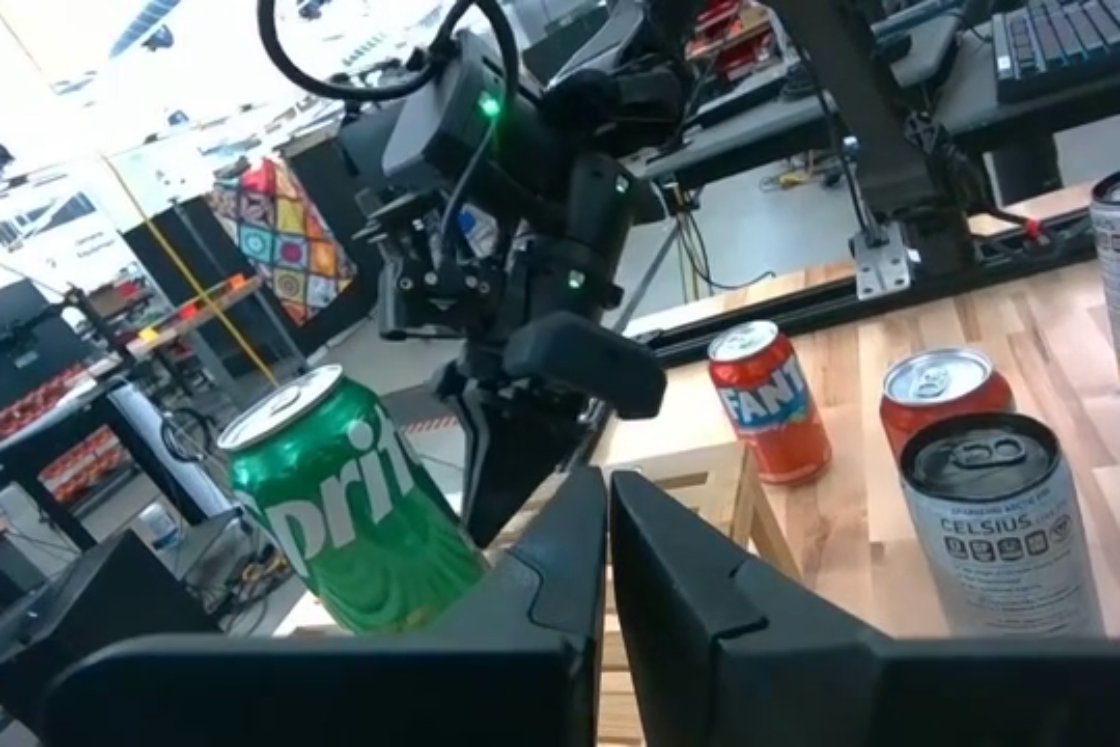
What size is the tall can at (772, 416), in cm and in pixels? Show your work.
Physical span ~ 13.0 cm
Edge pixels: (738, 326), (799, 483)
Span in the image = sqrt((799 - 738)**2 + (483 - 326)**2) = 168 px
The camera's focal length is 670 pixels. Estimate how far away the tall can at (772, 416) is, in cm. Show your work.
Depth = focal length * physical span / span in the image = 670 * 13.0 / 168 = 51.8 cm
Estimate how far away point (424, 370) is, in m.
4.170
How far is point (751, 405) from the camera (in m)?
0.498
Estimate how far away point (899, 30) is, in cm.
109.6
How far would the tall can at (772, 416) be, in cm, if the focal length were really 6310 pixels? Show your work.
Depth = focal length * physical span / span in the image = 6310 * 13.0 / 168 = 488.3 cm
